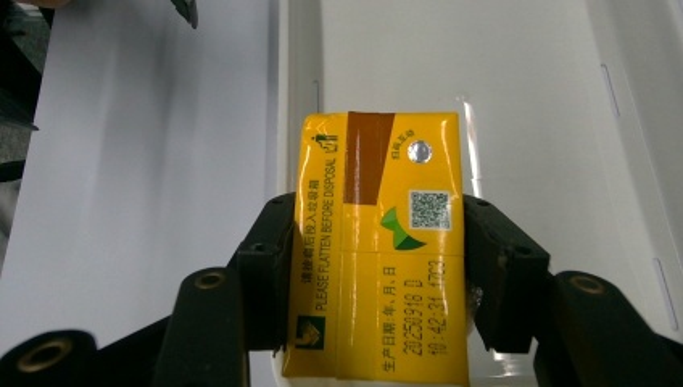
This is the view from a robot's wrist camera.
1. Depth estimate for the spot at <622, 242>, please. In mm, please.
182 millimeters.
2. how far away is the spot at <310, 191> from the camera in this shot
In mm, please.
86 millimeters.
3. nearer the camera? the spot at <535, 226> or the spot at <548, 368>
The spot at <548, 368>.
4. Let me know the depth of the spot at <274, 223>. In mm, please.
82 millimeters.
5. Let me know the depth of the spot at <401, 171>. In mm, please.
85 millimeters.
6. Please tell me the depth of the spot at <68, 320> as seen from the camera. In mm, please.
187 millimeters.
